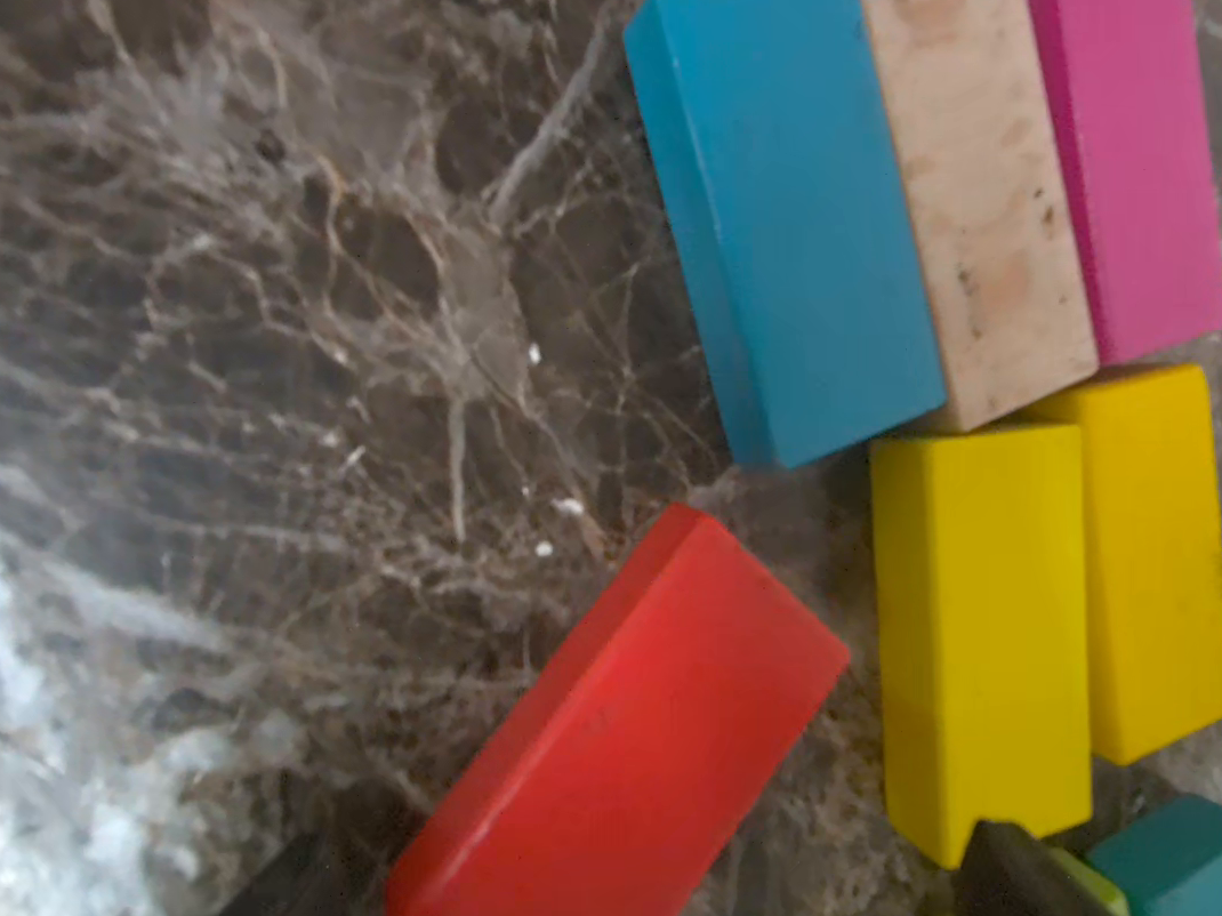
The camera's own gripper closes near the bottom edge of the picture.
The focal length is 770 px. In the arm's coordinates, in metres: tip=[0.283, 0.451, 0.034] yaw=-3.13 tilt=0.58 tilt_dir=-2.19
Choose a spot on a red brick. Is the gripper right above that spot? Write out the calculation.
Red brick: pixel (614, 781)
Spot straight below the gripper: (658, 861)
Gap right in the image ≈ -0.006 m
Gap up in the image ≈ 0.011 m
Image right, in the arm's axes = (cos(yaw), sin(yaw)) = (cos(-3.13), sin(-3.13)) = (-1.000, -0.012)
Image up, in the arm's axes = (-sin(yaw), cos(yaw)) = (0.012, -1.000)
Move = gap right × image right + gap up × image up = -0.006 × (-1.000, -0.012) + 0.011 × (0.012, -1.000) = (0.006, -0.011) m
New position = tip + move = (0.283, 0.451) + (0.006, -0.011) = (0.289, 0.440) m
Distance to move = √(0.006² + (-0.011)²) = 0.013 m
Lined up (within 0.02 m)? 0.013 < 0.02, so yes
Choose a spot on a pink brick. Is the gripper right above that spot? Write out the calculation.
Pink brick: pixel (1126, 141)
Spot straight below the gripper: (658, 861)
Gap right in the image ≈ 0.078 m
Gap up in the image ≈ 0.094 m
Image right, in the arm's axes = (cos(yaw), sin(yaw)) = (cos(-3.13), sin(-3.13)) = (-1.000, -0.012)
Image up, in the arm's axes = (-sin(yaw), cos(yaw)) = (0.012, -1.000)
Move = gap right × image right + gap up × image up = 0.078 × (-1.000, -0.012) + 0.094 × (0.012, -1.000) = (-0.077, -0.095) m
New position = tip + move = (0.283, 0.451) + (-0.077, -0.095) = (0.206, 0.356) m
Distance to move = √((-0.077)² + (-0.095)²) = 0.122 m
Lined up (within 0.02 m)? 0.122 ≥ 0.02, so no
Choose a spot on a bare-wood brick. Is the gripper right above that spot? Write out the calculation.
Bare-wood brick: pixel (978, 189)
Spot straight below the gripper: (658, 861)
Gap right in the image ≈ 0.049 m
Gap up in the image ≈ 0.083 m
Image right, in the arm's axes = (cos(yaw), sin(yaw)) = (cos(-3.13), sin(-3.13)) = (-1.000, -0.012)
Image up, in the arm's axes = (-sin(yaw), cos(yaw)) = (0.012, -1.000)
Move = gap right × image right + gap up × image up = 0.049 × (-1.000, -0.012) + 0.083 × (0.012, -1.000) = (-0.048, -0.084) m
New position = tip + move = (0.283, 0.451) + (-0.048, -0.084) = (0.235, 0.367) m
Distance to move = √((-0.048)² + (-0.084)²) = 0.097 m
Lined up (within 0.02 m)? 0.097 ≥ 0.02, so no
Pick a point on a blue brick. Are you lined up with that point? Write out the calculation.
Blue brick: pixel (786, 215)
Spot straight below the gripper: (658, 861)
Gap right in the image ≈ 0.017 m
Gap up in the image ≈ 0.078 m
Image right, in the arm's axes = (cos(yaw), sin(yaw)) = (cos(-3.13), sin(-3.13)) = (-1.000, -0.012)
Image up, in the arm's axes = (-sin(yaw), cos(yaw)) = (0.012, -1.000)
Move = gap right × image right + gap up × image up = 0.017 × (-1.000, -0.012) + 0.078 × (0.012, -1.000) = (-0.016, -0.078) m
New position = tip + move = (0.283, 0.451) + (-0.016, -0.078) = (0.267, 0.373) m
Distance to move = √((-0.016)² + (-0.078)²) = 0.080 m
Lined up (within 0.02 m)? 0.080 ≥ 0.02, so no
